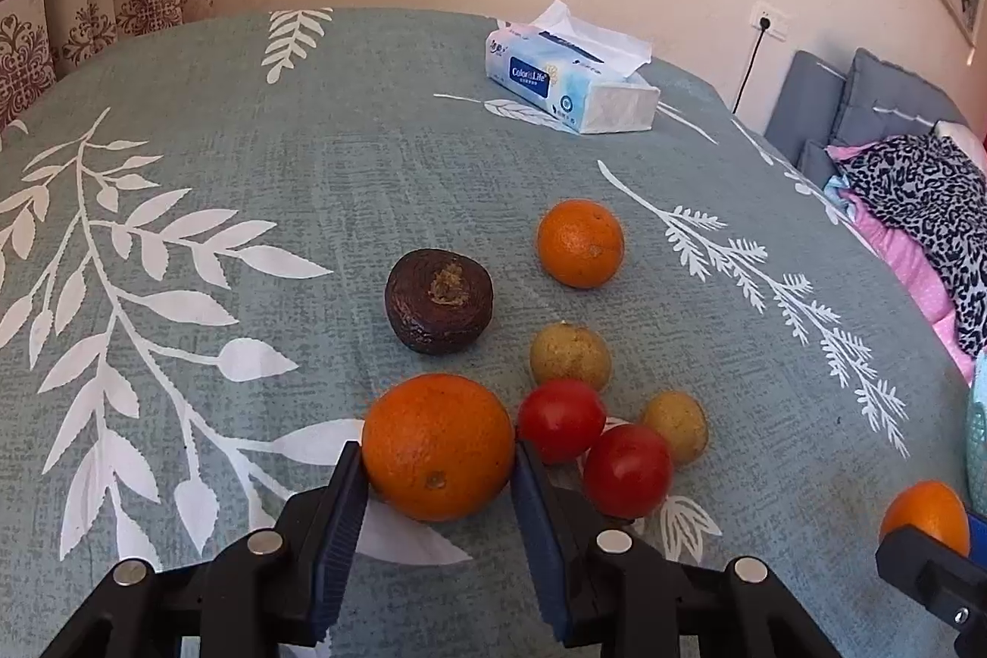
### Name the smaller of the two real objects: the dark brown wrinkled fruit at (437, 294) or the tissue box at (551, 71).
dark brown wrinkled fruit

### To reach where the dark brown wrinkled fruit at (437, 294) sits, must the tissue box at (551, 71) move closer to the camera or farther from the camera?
closer

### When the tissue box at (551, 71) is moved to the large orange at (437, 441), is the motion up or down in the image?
down

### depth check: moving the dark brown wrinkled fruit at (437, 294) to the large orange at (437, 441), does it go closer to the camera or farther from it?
closer

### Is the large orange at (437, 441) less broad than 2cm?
no

